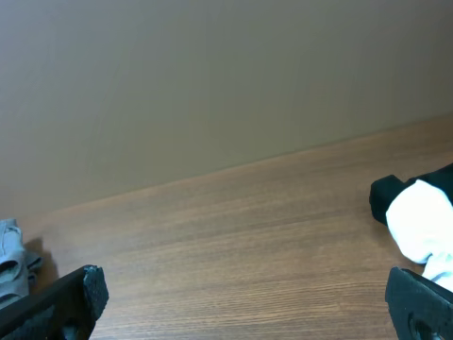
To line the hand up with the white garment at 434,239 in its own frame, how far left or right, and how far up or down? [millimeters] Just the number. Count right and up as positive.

[176, -108]

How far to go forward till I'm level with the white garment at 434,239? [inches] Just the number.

6

